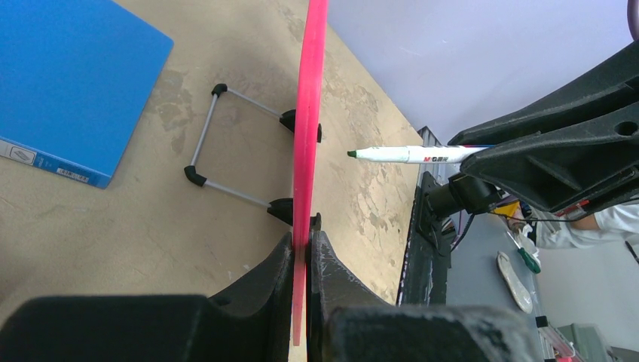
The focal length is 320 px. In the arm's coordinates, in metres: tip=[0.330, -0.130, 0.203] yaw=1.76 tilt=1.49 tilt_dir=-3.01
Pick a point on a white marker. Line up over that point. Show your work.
White marker: pixel (409, 154)
Where the gripper would land: (163, 320)
Offset right in the image ≈ 0.039 m
Offset up in the image ≈ 0.050 m
Image right, in the arm's axes = (cos(yaw), sin(yaw)) = (cos(1.76), sin(1.76)) = (-0.188, 0.982)
Image up, in the arm's axes = (-sin(yaw), cos(yaw)) = (-0.982, -0.188)
Move = offset right · image right + offset up · image up = 0.039 · (-0.188, 0.982) + 0.050 · (-0.982, -0.188) = (-0.056, 0.029) m
New position = tip + move = (0.330, -0.130) + (-0.056, 0.029) = (0.274, -0.101) m
Length of the move = √((-0.056)² + 0.029²) = 0.063 m
Lined up to begin with (within 0.02 m)? 0.063 ≥ 0.02, so no
